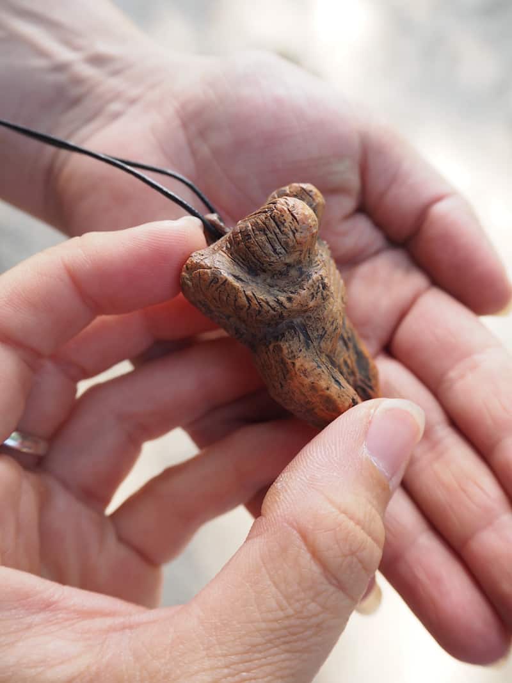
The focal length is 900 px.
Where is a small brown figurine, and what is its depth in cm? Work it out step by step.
Location: (285, 306)
Edges: (244, 217), (338, 415)
Size in pixels = sqrt((338 - 244)^2 + (415 - 217)^2) = 219 px
True size ≈ 4.2 cm
Distance from the camera = focal length * true size / size in pixels = 900 * 4.2 / 219 = 17.3 cm
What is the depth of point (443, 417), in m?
0.203
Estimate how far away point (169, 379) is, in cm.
20.2
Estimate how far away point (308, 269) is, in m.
0.176
